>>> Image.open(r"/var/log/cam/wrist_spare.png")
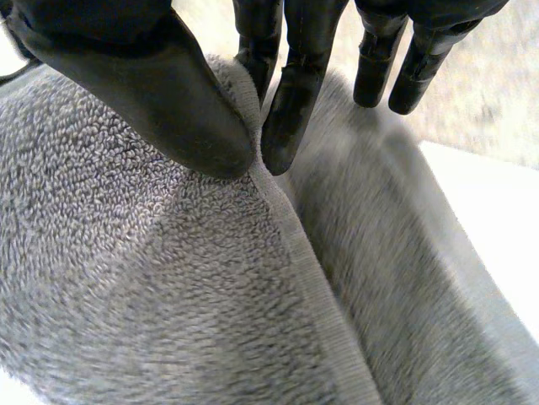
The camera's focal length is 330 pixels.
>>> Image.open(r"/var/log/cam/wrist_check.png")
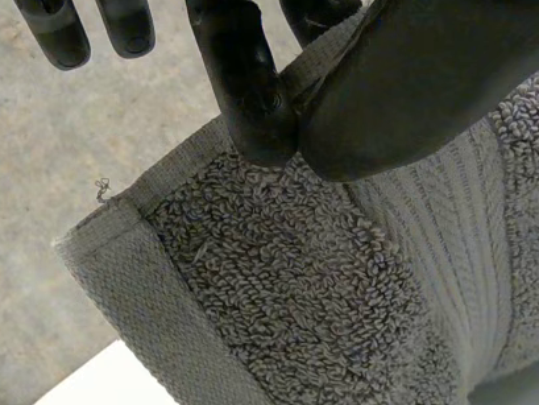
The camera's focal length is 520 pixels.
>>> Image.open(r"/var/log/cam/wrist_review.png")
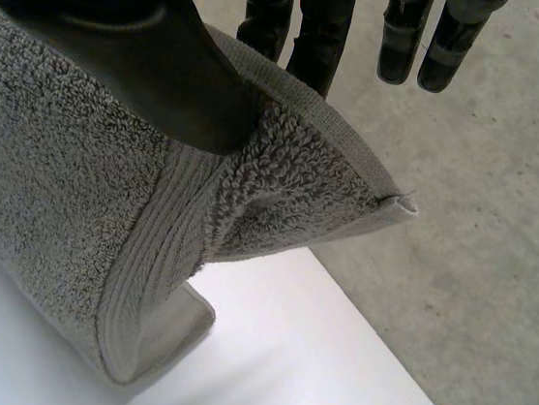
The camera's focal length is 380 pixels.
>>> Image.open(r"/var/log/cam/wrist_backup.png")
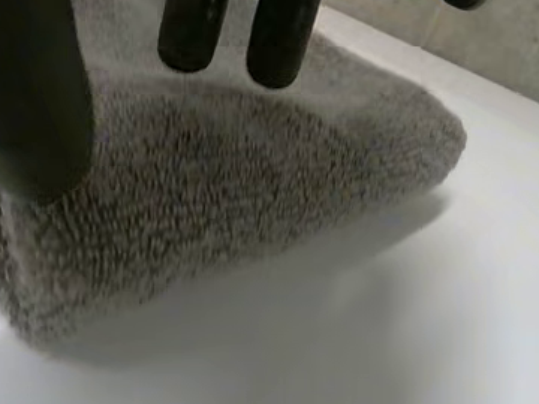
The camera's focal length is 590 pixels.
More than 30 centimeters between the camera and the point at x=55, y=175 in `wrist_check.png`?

yes

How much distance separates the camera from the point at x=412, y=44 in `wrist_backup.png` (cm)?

68.4

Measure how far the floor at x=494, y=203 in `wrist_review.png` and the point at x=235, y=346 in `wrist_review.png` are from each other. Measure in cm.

47.2

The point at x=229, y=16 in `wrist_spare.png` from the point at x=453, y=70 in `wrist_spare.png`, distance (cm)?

50.0

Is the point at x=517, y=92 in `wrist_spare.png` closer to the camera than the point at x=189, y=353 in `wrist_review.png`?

no

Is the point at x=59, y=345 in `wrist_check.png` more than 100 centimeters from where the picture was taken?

no

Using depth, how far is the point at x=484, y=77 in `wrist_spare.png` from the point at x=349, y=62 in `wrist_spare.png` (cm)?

23.0

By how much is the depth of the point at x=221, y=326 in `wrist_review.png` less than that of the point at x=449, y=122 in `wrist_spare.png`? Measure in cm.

11.1

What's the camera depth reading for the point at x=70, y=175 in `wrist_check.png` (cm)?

69.9

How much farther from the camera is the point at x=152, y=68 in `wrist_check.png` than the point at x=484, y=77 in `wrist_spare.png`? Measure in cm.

18.1

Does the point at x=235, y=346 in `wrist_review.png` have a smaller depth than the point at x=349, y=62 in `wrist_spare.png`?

yes

